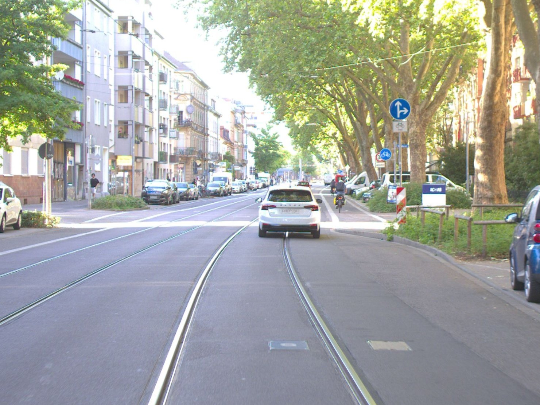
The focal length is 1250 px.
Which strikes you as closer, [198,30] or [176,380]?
[176,380]

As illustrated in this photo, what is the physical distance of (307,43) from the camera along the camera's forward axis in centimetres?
6582

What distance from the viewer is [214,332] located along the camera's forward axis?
41.7ft

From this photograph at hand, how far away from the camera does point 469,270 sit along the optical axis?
75.5 feet

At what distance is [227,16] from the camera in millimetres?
66167

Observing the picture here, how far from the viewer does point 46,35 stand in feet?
145

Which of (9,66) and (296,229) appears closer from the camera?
(296,229)

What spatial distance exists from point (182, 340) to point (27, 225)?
2971cm

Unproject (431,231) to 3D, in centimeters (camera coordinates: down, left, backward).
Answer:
(75, -422, -3257)

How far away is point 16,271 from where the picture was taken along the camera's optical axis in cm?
2126

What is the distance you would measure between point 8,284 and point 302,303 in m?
5.08

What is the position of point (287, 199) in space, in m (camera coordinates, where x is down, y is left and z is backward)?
(-0.09, -0.46, -33.59)

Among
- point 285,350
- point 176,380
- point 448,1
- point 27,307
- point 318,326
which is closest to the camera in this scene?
point 176,380

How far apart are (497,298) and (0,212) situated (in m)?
23.8

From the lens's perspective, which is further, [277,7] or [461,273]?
[277,7]

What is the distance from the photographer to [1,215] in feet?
125

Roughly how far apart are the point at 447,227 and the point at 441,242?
195 cm

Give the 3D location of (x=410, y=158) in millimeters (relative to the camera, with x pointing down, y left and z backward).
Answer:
(-2749, -8719, -77331)

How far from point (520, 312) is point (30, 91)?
30009 mm

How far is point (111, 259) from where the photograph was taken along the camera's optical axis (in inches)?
981

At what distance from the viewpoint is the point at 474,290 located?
18.5 metres

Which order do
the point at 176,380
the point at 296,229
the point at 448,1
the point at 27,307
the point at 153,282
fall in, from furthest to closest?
the point at 448,1 → the point at 296,229 → the point at 153,282 → the point at 27,307 → the point at 176,380

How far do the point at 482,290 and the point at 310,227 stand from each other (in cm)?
1516
